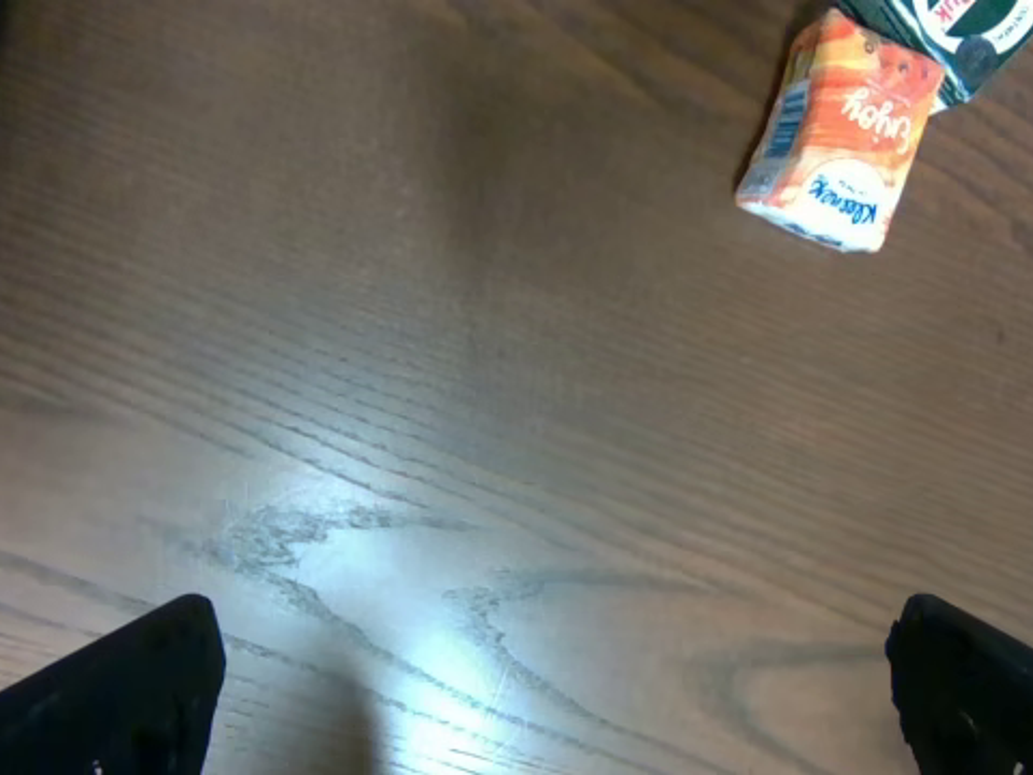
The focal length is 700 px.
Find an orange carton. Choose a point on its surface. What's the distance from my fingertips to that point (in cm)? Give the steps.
Where the fingertips would meet: pixel (541, 636), depth: about 9.5 cm
Orange carton: pixel (853, 106), depth: about 24.9 cm
Ahead = object depth - fingertip depth = 24.9 - 9.5 = 15.4 cm
Right of the fingertips: about 11.0 cm
Down from the fingertips: about -13.5 cm
Total distance = sqrt(ahead^2 + right^2 + down^2) = sqrt(15.4^2 + 11.0^2 + (-13.5)^2) = 23.2 cm
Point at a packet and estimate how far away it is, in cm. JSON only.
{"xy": [971, 33], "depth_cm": 25.4}
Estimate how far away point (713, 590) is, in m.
0.304
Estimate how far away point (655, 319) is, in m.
0.283
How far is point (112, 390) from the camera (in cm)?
25.5
